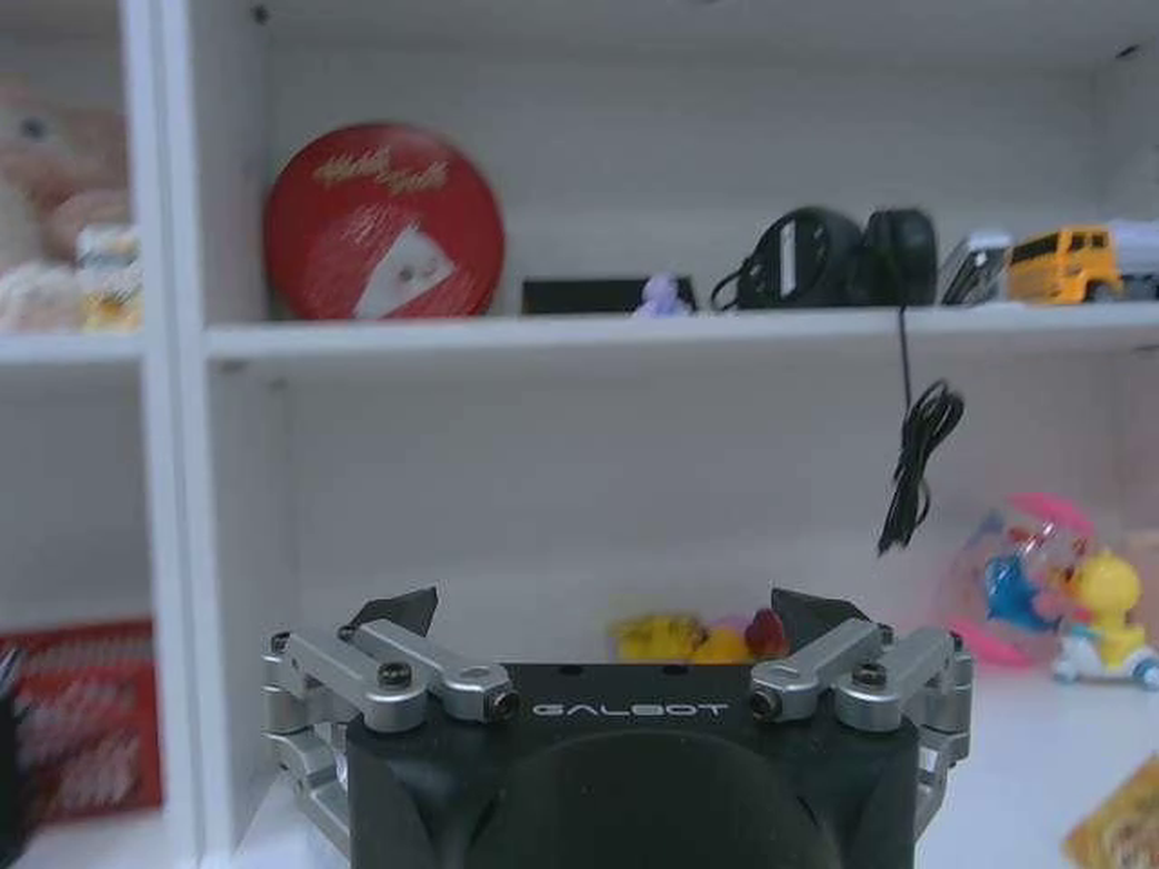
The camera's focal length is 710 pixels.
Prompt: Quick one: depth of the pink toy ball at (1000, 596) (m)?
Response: 0.700 metres

